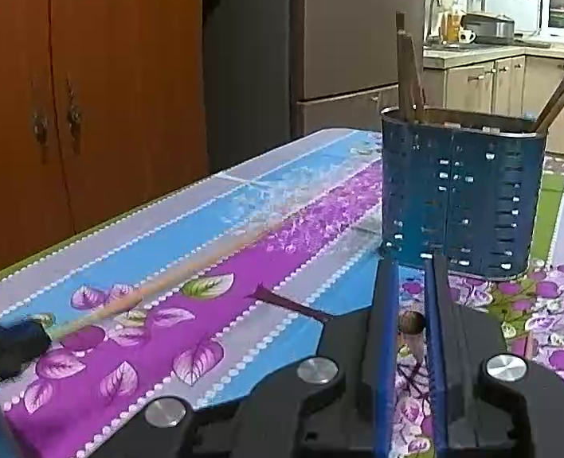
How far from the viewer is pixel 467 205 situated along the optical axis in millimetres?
400

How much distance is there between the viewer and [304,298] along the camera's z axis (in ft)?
1.389

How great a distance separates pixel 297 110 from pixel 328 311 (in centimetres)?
78.7

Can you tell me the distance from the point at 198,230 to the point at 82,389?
10.49 inches

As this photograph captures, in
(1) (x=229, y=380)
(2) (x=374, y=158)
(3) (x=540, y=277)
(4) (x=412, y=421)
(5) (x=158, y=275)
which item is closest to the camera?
(4) (x=412, y=421)

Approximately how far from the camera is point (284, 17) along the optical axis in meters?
1.048

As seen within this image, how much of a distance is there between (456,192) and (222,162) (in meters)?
1.009

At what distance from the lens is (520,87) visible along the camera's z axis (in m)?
2.769

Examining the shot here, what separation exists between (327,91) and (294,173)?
48.6 centimetres

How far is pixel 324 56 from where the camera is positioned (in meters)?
1.086

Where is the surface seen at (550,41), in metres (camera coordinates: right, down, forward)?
(1.828, -1.297, 2.840)

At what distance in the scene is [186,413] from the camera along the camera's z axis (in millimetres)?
78

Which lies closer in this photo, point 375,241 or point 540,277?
point 540,277

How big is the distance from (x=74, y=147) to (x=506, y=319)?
884 mm

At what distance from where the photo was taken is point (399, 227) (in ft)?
1.479

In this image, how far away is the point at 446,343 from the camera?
8.7 cm

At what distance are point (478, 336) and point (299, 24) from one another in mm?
1050

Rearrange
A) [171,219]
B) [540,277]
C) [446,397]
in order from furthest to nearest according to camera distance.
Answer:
[171,219]
[540,277]
[446,397]

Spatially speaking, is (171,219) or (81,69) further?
(81,69)

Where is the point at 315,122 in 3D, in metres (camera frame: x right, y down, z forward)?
(0.077, -0.251, 1.131)

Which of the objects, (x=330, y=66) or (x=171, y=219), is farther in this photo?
(x=330, y=66)

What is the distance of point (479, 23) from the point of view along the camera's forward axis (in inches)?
108.69

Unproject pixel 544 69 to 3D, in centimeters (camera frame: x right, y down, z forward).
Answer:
(168.6, -103.2, 272.6)
